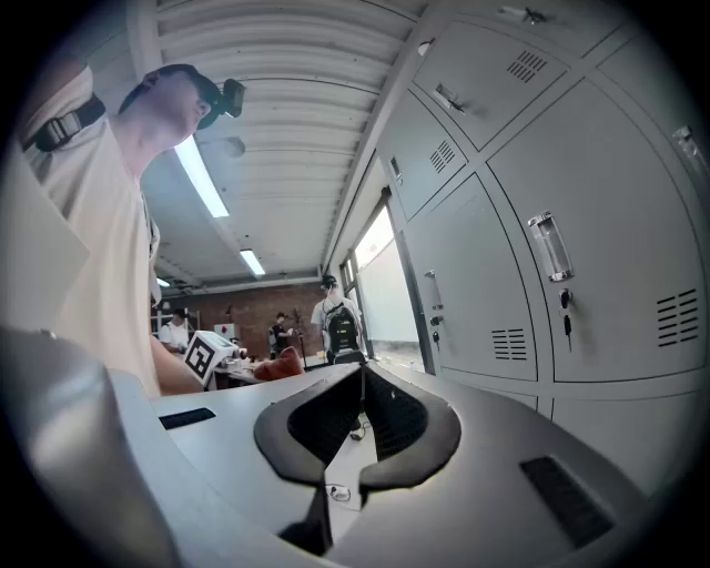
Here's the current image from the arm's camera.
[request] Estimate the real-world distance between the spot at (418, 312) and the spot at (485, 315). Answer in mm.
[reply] 1333 mm
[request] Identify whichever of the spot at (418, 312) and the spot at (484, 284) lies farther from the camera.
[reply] the spot at (418, 312)
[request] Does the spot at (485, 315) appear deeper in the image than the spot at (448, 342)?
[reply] no
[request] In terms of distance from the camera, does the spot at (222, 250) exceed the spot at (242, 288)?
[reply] no
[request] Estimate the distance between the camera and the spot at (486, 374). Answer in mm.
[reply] 280 mm
